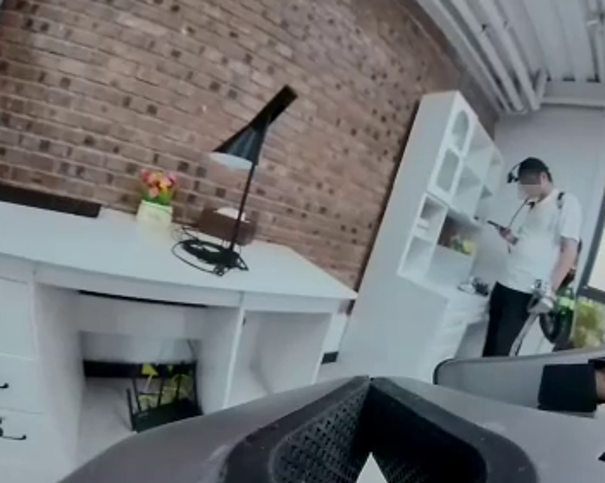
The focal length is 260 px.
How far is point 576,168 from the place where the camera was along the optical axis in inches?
55.89

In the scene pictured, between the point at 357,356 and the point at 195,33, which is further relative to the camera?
the point at 357,356

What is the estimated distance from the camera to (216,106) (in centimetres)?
103.1

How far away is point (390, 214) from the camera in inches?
58.76

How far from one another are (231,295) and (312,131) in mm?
939

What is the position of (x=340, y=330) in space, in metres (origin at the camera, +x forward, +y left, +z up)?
(1.631, -0.233, -0.579)

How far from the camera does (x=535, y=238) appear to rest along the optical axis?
1168 millimetres

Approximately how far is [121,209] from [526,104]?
9.736 feet

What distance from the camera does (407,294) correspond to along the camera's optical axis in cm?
128.8

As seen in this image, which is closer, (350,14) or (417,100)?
(350,14)

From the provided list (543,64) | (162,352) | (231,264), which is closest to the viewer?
(231,264)

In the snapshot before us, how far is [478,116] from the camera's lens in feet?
6.164

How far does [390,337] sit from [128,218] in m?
1.332

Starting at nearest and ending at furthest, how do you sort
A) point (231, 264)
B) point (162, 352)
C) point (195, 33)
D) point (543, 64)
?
point (231, 264)
point (195, 33)
point (162, 352)
point (543, 64)

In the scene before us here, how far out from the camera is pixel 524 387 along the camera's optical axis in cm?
7.5

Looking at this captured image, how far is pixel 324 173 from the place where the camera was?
53.35 inches

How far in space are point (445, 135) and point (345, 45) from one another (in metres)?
0.733

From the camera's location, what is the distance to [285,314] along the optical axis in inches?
43.29

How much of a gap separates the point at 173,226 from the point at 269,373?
756mm

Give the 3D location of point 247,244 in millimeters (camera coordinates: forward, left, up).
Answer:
(1078, 224, -10)

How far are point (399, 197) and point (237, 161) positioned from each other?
3.460 ft

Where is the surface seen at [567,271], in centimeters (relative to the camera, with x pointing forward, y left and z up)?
(100.1, -148.8, -16.5)

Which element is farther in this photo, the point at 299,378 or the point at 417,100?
the point at 417,100
